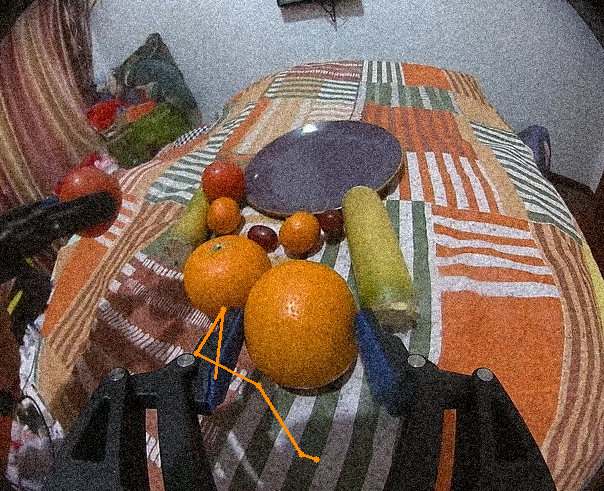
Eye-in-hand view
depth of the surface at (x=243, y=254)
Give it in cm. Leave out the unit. 15.1
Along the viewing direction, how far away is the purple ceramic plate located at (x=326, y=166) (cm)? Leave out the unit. 28.0
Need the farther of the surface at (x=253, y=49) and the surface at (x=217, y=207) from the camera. surface at (x=253, y=49)
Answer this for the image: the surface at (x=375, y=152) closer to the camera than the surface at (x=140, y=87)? yes
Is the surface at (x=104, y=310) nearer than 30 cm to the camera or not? yes
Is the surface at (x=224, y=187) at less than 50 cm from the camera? yes
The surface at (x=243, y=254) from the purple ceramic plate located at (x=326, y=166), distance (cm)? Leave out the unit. 17.6
